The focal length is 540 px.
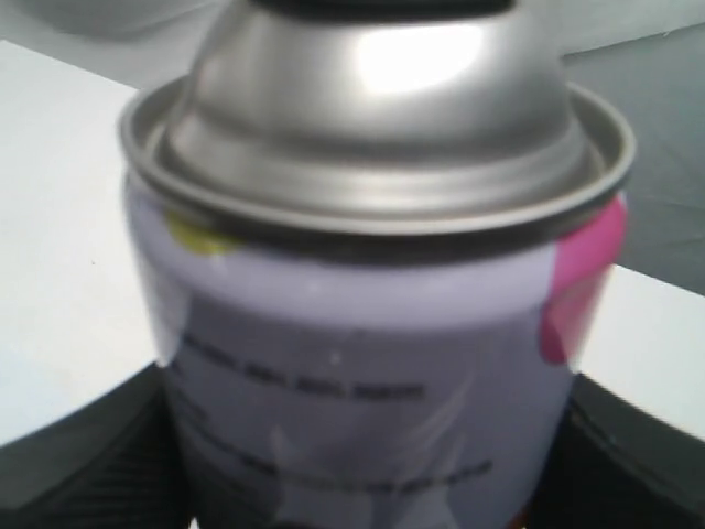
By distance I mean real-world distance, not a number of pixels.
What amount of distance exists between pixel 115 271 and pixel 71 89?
38.7 cm

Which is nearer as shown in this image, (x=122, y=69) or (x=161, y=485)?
(x=161, y=485)

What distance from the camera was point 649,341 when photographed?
0.344 m

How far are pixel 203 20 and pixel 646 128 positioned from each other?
637 mm

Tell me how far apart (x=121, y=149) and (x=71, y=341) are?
0.255m

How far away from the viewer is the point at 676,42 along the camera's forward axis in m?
0.523

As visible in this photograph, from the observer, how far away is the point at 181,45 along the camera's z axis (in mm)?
899

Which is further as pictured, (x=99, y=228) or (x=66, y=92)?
(x=66, y=92)

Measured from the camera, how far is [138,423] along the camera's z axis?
0.081 metres

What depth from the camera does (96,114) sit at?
63.8 cm

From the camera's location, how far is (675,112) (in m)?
0.562

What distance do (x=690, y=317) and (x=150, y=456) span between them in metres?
0.371

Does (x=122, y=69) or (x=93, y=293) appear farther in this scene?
(x=122, y=69)

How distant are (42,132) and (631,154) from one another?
65.9 cm

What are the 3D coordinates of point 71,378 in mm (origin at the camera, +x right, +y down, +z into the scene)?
(-177, 86, 346)

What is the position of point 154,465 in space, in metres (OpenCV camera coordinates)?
(-0.030, 0.034, 0.085)

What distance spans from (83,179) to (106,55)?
2.032ft

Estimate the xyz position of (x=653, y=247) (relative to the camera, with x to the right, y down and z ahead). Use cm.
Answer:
(36.7, 0.5, 66.5)

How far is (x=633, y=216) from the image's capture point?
0.656m

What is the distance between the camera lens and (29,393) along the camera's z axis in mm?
339

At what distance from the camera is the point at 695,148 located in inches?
22.57

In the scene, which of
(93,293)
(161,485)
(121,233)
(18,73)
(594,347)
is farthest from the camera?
(18,73)

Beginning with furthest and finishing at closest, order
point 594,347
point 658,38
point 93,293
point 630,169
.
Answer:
point 630,169, point 658,38, point 93,293, point 594,347
